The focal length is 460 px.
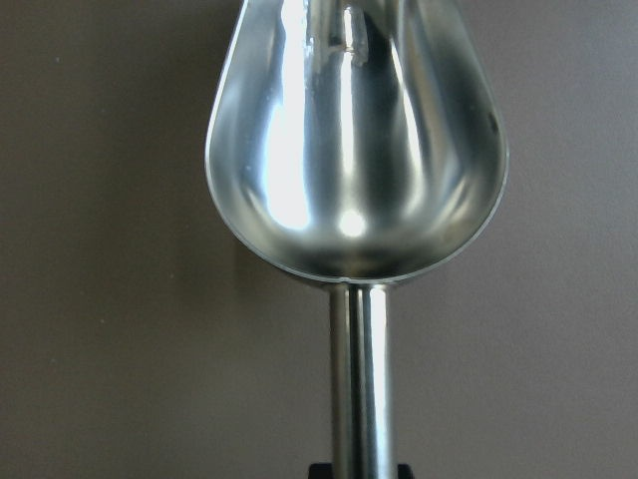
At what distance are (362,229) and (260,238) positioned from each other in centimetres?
2.8

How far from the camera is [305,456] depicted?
0.685 feet

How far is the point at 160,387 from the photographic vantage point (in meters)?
0.208

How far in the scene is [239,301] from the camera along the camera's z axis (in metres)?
0.209

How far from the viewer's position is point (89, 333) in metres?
0.207

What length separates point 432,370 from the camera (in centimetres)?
21.1

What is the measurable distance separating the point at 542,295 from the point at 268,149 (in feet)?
0.496

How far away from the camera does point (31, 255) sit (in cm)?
20.7

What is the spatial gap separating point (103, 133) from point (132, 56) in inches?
1.47

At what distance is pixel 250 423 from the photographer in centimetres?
20.9

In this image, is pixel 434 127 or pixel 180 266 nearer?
pixel 434 127

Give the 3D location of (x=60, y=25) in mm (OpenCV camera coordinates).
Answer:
(-118, -96, 208)

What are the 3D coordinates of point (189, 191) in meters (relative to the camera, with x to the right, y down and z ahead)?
(-0.059, -0.021, 0.209)

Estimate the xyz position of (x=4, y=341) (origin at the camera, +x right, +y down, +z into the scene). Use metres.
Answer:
(-0.142, 0.047, 0.206)

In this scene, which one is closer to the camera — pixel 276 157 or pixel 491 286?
pixel 276 157

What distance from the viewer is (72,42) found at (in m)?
0.208

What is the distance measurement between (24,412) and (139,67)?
164 mm

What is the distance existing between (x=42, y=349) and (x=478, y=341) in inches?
7.79

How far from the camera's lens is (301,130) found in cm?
13.6

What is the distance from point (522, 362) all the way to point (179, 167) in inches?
7.11

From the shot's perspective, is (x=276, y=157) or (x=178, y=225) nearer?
(x=276, y=157)
